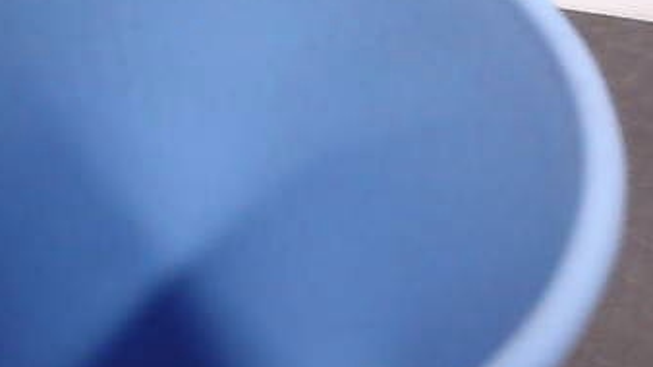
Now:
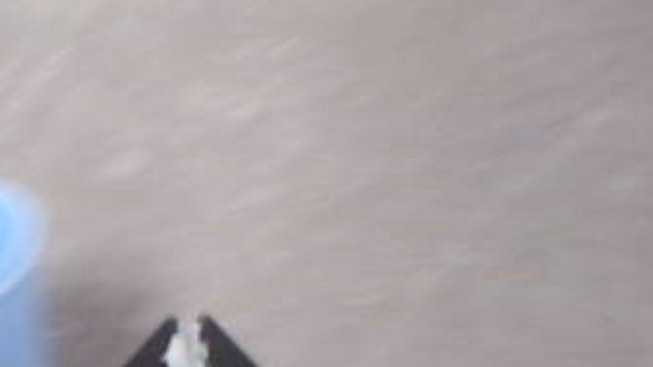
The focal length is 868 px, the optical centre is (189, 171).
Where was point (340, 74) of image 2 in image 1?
hidden
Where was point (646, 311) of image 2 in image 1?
out of view
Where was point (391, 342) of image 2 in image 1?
out of view
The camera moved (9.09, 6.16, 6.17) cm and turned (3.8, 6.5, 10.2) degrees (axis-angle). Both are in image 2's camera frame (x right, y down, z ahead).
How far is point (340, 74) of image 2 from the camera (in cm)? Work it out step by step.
In image 1: hidden, so can't triangulate
Depth ≈ 58.0 cm
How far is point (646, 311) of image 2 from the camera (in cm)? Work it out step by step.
In image 1: out of view, so can't triangulate
Depth ≈ 39.0 cm
